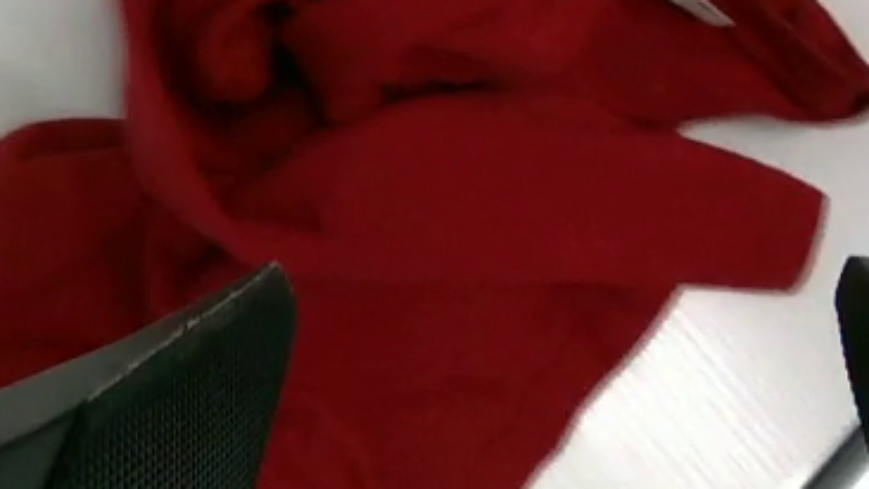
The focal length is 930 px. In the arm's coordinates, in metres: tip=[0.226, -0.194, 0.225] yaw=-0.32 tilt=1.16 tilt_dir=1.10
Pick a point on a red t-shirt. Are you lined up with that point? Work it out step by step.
Red t-shirt: pixel (447, 183)
Going straight down, the gripper lands at: (387, 342)
Error right in the picture ≈ 0.014 m
Error up in the picture ≈ 0.052 m
Picture right, in the arm's axes = (cos(yaw), sin(yaw)) = (cos(-0.32), sin(-0.32)) = (0.949, -0.315)
Picture up, in the arm's axes = (-sin(yaw), cos(yaw)) = (0.315, 0.949)
Move = error right × picture right + error up × picture up = 0.014 × (0.949, -0.315) + 0.052 × (0.315, 0.949) = (0.030, 0.045) m
New position = tip + move = (0.226, -0.194) + (0.030, 0.045) = (0.256, -0.149) m
Distance to move = √(0.030² + 0.045²) = 0.054 m
Lined up (within 0.02 m)? 0.054 ≥ 0.02, so no
